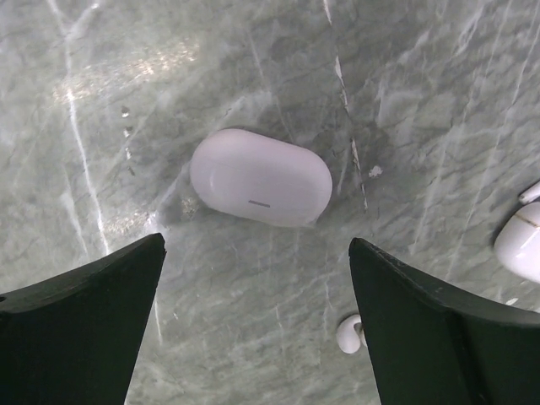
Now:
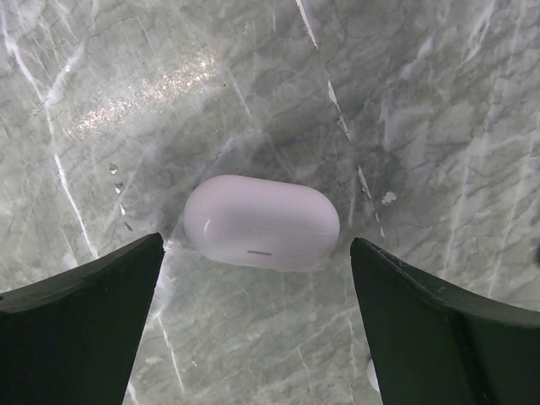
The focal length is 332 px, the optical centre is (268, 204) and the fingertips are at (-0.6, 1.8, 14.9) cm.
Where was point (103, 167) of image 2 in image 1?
[115, 109]
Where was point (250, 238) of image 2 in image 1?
[252, 189]
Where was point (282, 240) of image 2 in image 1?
[282, 194]
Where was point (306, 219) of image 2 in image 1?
[305, 178]
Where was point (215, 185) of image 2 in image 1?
[226, 135]
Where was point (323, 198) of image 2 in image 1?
[322, 163]
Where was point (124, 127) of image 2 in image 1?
[142, 72]
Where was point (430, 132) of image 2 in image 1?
[417, 115]
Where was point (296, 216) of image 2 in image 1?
[297, 173]
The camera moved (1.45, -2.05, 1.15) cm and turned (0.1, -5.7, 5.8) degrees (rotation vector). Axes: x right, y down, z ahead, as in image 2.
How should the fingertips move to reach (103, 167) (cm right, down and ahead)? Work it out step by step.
Same point in image 1: (115, 109)
Lens distortion: small
With the camera's turn undone = (115, 109) rotated by (-0.1, 5.7, -5.8) degrees = (145, 127)
Parallax in x = 145 - 103 = 42 px
Pixels from centre = 145 - 268 = -123 px
Depth = (focal length * move right - pixels from centre * move ahead) / parallax = (332 * 1.45 - (-123) * 1.15) / 42 = (481.4 - (-141.45)) / 42 = 622.85 / 42 = 14.8 cm
Right of the camera ~ -7.5 cm
Down from the camera ~ -1.7 cm
From the fingertips = (right, down, depth) - fingertips = (-7.5, -1.7, 14.8) - (-0.6, 1.8, 14.9) = (-6.9, -3.5, -0.1) cm
Between the fingers? no
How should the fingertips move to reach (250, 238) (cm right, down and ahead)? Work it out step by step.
Same point in image 1: (252, 189)
Lens distortion: small
With the camera's turn undone = (252, 189) rotated by (-0.1, 5.7, -5.8) degrees = (284, 190)
Parallax in y = 190 - 238 = -48 px
Pixels from centre = 190 - 204 = -14 px
Depth = (focal length * move down - pixels from centre * move ahead) / parallax = (332 * (-2.05) - (-14) * 1.15) / (-48) = (-680.6 - (-16.1)) / (-48) = -664.5 / (-48) = 13.8 cm
Right of the camera = (x - centre x) * depth / focal length = (250 - 268) * 13.8 / 332 = -0.7 cm
Down from the camera = (y - centre y) * depth / focal length = (238 - 204) * 13.8 / 332 = 1.4 cm
From the fingertips = (right, down, depth) - fingertips = (-0.7, 1.4, 13.8) - (-0.6, 1.8, 14.9) = (-0.1, -0.4, -1.1) cm
Between the fingers? maybe
